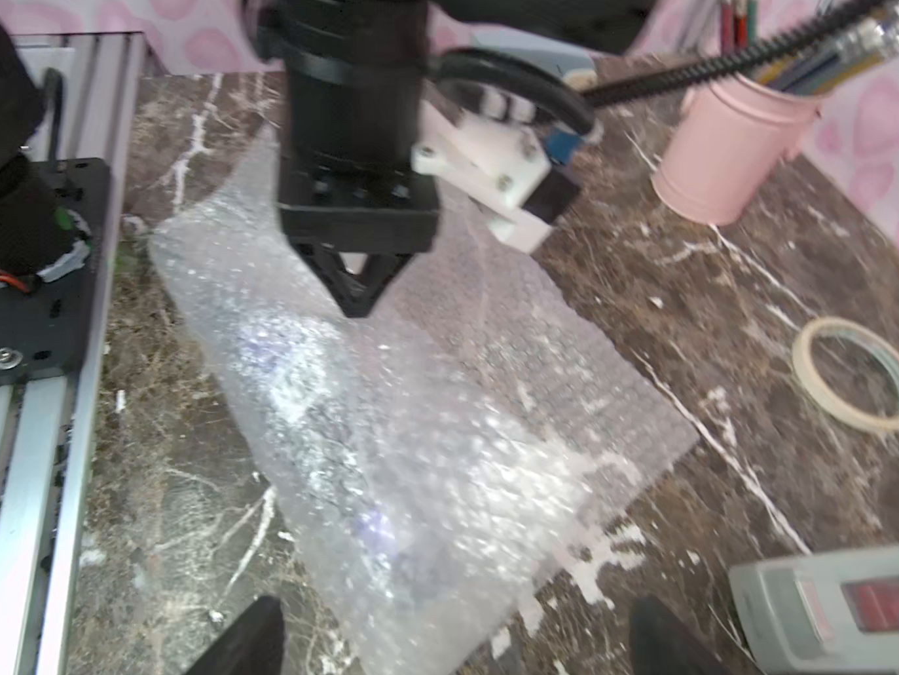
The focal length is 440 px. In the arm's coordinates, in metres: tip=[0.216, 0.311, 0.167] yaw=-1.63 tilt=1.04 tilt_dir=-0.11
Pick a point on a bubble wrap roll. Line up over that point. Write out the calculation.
Bubble wrap roll: pixel (438, 485)
Where the gripper would land: (429, 651)
Gap right in the picture: about 0.002 m
Gap up in the picture: about 0.083 m
Picture right, in the arm's axes = (cos(yaw), sin(yaw)) = (cos(-1.63), sin(-1.63)) = (-0.059, -0.998)
Picture up, in the arm's axes = (-sin(yaw), cos(yaw)) = (0.998, -0.059)
Move = gap right * picture right + gap up * picture up = 0.002 * (-0.059, -0.998) + 0.083 * (0.998, -0.059) = (0.083, -0.007) m
New position = tip + move = (0.216, 0.311) + (0.083, -0.007) = (0.299, 0.304) m
Distance to move = sqrt(0.083^2 + (-0.007)^2) = 0.083 m
Lined up before the move (within 0.02 m)? 0.083 >= 0.02, so no
